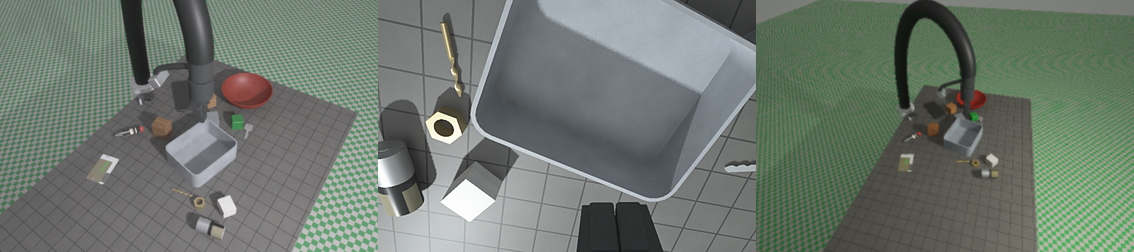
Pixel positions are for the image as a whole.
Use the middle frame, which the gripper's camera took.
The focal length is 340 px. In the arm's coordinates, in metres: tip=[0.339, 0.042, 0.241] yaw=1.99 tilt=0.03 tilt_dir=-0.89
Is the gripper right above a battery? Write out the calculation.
Battery: at (397, 179)
Where the gripper would land: (603, 75)
Error right in the picture ≈ -0.172 m
Error up in the picture ≈ -0.082 m
Picture right, in the arm's axes = (cos(yaw), sin(yaw)) = (cos(1.99), sin(1.99)) = (-0.407, 0.913)
Picture up, in the arm's axes = (-sin(yaw), cos(yaw)) = (-0.913, -0.407)
Move = error right × picture right + error up × picture up = -0.172 × (-0.407, 0.913) + (-0.082) × (-0.913, -0.407) = (0.145, -0.124) m
Target = tip + move = (0.339, 0.042) + (0.145, -0.124) = (0.484, -0.082) m
Length of the move = √(0.145² + (-0.124)²) = 0.191 m
Lined up (within 0.02 m)? 0.191 ≥ 0.02, so no
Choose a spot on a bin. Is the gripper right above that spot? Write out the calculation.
Bin: at (613, 83)
Where the gripper would land: (603, 75)
Error right in the picture ≈ 0.008 m
Error up in the picture ≈ -0.007 m
Picture right, in the arm's axes = (cos(yaw), sin(yaw)) = (cos(1.99), sin(1.99)) = (-0.407, 0.913)
Picture up, in the arm's axes = (-sin(yaw), cos(yaw)) = (-0.913, -0.407)
Move = error right × picture right + error up × picture up = 0.008 × (-0.407, 0.913) + (-0.007) × (-0.913, -0.407) = (0.003, 0.010) m
Target = tip + move = (0.339, 0.042) + (0.003, 0.010) = (0.342, 0.052) m
Length of the move = √(0.003² + 0.010²) = 0.010 m
Lined up (within 0.02 m)? 0.010 < 0.02, so yes
